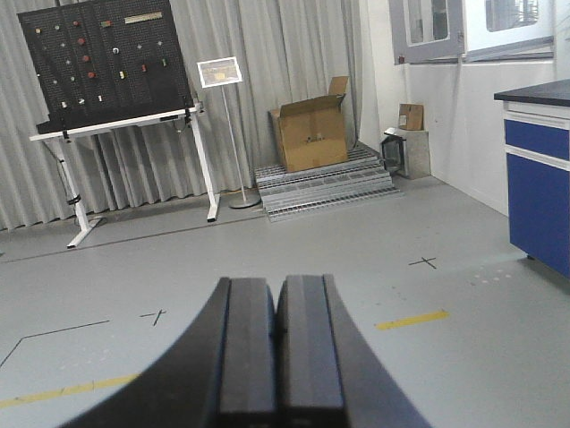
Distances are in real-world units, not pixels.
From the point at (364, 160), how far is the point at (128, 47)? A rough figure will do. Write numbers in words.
one hundred eighty-eight centimetres
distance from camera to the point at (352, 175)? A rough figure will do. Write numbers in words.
three hundred thirty-five centimetres
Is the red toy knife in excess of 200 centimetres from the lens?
no red toy knife in view
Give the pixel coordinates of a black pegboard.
(106, 54)
